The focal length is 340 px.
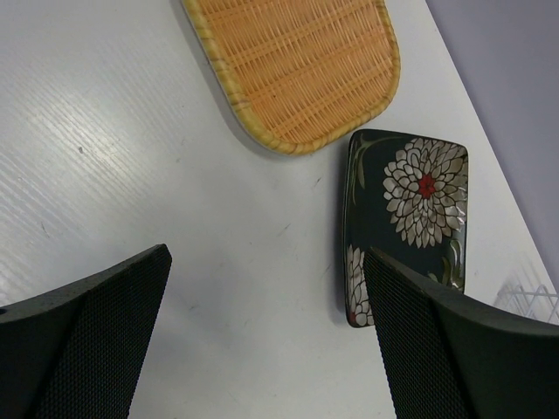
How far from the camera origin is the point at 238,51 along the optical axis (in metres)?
0.26

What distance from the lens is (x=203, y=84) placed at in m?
0.27

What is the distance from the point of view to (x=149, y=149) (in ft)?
0.82

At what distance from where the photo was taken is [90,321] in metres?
0.09

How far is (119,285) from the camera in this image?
0.346 ft

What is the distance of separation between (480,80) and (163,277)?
17.94 inches

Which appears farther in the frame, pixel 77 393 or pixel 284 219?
pixel 284 219

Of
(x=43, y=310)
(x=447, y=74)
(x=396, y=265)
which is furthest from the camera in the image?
(x=447, y=74)

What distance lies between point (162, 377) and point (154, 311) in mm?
158

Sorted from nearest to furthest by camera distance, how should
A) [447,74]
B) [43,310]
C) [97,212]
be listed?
[43,310] → [97,212] → [447,74]

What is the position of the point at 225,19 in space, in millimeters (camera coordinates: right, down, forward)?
(-40, -146, 257)

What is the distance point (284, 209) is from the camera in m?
0.31

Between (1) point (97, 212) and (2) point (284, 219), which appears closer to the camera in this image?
(1) point (97, 212)

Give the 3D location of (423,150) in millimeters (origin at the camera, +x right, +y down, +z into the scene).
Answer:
(160, -67, 375)

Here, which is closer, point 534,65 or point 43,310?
point 43,310

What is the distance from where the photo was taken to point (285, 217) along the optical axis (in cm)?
31.0

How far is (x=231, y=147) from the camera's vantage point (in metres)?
0.28

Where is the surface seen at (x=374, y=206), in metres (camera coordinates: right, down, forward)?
(0.099, -0.005, 0.353)

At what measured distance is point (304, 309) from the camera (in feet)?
1.06

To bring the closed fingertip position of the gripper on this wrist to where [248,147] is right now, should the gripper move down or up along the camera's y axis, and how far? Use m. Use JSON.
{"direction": "up", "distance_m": 0.072}

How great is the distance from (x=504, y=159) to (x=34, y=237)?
1.833ft

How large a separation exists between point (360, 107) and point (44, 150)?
10.21 inches

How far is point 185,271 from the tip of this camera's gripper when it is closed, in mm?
137

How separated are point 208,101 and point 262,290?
16.5 centimetres

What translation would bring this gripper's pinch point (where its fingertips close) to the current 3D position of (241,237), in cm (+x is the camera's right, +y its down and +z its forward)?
(-2.5, 0.4, 14.0)

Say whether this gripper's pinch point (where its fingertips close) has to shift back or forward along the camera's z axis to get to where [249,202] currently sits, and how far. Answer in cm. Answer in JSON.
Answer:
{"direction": "forward", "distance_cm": 14.2}

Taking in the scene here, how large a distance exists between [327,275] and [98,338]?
264 millimetres
